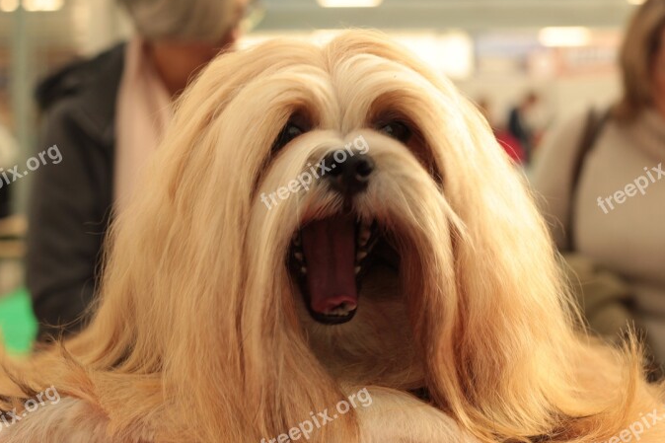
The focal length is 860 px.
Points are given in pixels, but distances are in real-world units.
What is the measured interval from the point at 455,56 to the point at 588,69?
0.77 meters

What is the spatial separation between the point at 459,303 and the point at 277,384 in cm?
23

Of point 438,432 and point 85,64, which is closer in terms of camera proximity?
point 438,432

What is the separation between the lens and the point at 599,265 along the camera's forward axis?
2.22 m

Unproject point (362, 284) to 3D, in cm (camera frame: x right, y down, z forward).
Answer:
(4, 8, 109)

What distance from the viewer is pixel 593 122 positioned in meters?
2.38

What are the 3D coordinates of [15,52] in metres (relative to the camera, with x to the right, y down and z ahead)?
(-2.04, -1.08, 5.51)

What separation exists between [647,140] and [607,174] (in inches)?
5.5

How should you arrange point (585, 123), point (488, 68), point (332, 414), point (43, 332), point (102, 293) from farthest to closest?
1. point (488, 68)
2. point (585, 123)
3. point (43, 332)
4. point (102, 293)
5. point (332, 414)

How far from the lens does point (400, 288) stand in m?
1.08

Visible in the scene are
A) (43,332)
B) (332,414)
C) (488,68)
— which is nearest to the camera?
(332,414)

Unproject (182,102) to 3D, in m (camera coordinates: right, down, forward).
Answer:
(-0.21, -0.17, 1.20)

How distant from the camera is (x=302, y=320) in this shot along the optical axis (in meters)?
1.03

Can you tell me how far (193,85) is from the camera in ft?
3.83

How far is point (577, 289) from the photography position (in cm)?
195

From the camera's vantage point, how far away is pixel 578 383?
3.82ft

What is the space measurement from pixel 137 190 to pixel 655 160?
154cm

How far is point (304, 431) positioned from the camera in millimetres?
952

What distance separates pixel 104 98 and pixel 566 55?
369 centimetres

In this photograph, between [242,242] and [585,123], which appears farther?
[585,123]

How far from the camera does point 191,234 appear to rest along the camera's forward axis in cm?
100

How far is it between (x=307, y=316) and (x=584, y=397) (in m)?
0.39
